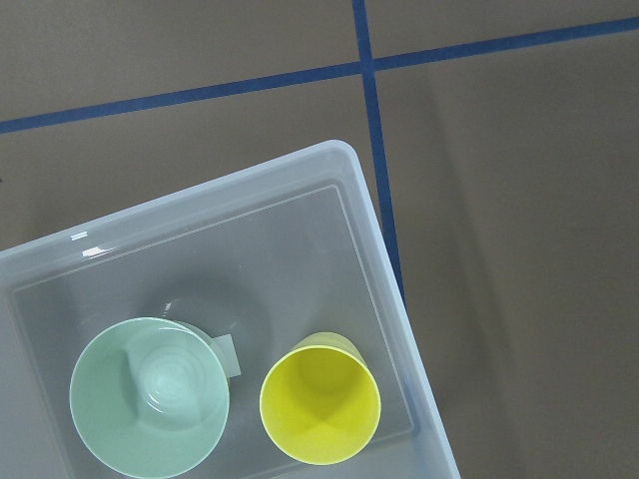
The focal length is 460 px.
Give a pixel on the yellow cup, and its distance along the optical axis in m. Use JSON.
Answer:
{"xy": [319, 409], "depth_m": 0.347}

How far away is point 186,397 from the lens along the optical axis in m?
0.380

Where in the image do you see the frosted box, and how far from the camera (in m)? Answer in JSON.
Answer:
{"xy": [301, 230], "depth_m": 0.373}

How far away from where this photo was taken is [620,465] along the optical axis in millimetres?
367

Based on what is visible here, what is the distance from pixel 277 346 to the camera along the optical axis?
0.377 meters

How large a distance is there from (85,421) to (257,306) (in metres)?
0.152

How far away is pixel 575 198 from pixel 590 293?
0.076 meters

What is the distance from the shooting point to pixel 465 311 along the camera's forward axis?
0.370 metres

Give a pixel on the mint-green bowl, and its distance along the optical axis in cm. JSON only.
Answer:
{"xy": [151, 404], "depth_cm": 37.8}

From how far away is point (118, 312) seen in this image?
38.3 cm

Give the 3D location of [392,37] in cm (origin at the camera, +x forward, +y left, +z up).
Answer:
(36.5, -5.7, 16.1)

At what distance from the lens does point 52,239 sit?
0.288 metres

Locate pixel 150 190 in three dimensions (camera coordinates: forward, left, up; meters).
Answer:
(0.379, 0.139, 0.043)

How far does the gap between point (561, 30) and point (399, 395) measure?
31.3 centimetres

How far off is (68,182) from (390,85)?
0.900 ft

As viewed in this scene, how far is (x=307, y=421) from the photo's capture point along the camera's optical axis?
0.331 m

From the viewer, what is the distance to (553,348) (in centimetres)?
36.7
